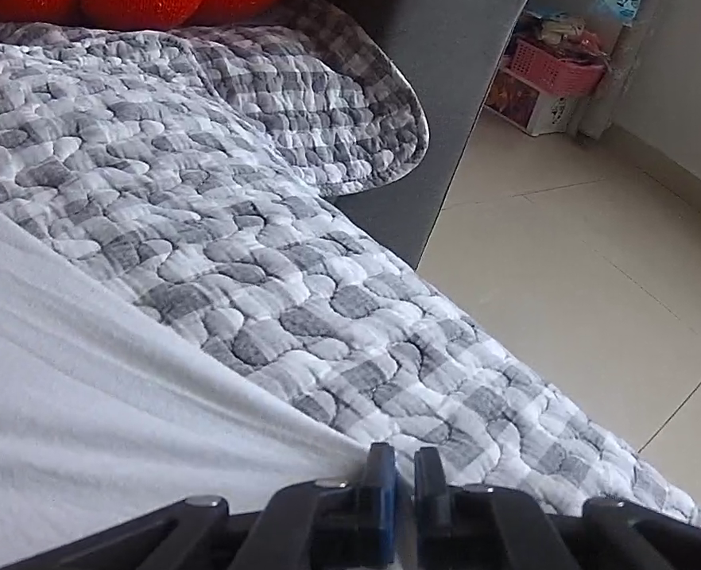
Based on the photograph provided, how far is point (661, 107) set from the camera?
1.617 m

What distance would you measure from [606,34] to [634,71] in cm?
16.7

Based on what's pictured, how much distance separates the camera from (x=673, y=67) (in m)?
1.550

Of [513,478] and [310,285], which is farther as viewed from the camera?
[310,285]

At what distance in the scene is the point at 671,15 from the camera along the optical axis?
59.03 inches

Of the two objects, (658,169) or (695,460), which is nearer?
(695,460)

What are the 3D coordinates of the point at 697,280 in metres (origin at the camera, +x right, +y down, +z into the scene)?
(0.829, -0.020, 1.247)

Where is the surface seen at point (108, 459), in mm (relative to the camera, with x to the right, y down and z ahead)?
(-65, 45, 143)

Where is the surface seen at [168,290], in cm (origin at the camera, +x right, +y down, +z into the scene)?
(-6.5, 0.2, 20.5)

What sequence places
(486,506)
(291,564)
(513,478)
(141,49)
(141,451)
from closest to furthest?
(291,564) < (486,506) < (141,451) < (513,478) < (141,49)

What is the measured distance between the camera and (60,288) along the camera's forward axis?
18.6 centimetres

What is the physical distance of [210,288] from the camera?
8.34 inches

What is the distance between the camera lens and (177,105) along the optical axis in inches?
12.55

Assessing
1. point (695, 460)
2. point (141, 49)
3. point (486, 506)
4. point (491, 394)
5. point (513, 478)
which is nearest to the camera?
point (486, 506)

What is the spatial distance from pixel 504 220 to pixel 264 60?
857 millimetres

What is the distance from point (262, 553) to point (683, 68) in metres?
1.915

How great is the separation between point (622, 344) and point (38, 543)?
1.023 meters

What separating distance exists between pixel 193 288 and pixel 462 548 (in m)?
0.148

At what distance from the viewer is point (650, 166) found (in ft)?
5.547

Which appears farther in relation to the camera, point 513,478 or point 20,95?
point 20,95

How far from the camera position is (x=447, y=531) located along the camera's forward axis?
91 mm

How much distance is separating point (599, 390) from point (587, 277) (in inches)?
12.95

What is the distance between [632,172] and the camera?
5.514 feet
